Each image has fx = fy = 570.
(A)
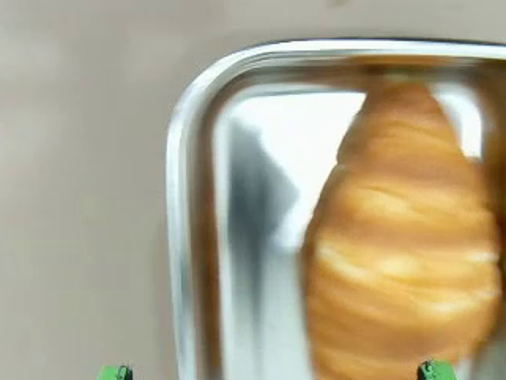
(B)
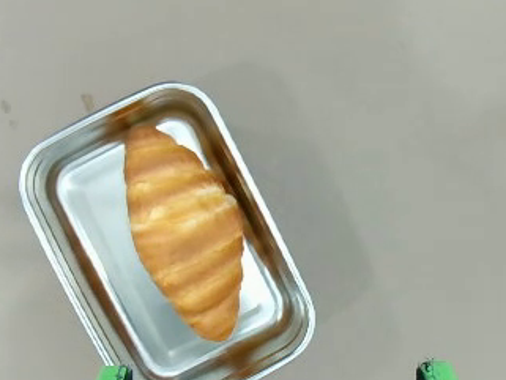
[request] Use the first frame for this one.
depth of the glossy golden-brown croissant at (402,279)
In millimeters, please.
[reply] about 176 mm
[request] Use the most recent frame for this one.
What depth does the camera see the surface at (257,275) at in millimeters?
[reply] about 386 mm
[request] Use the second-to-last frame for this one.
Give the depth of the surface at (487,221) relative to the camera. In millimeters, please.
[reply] about 187 mm
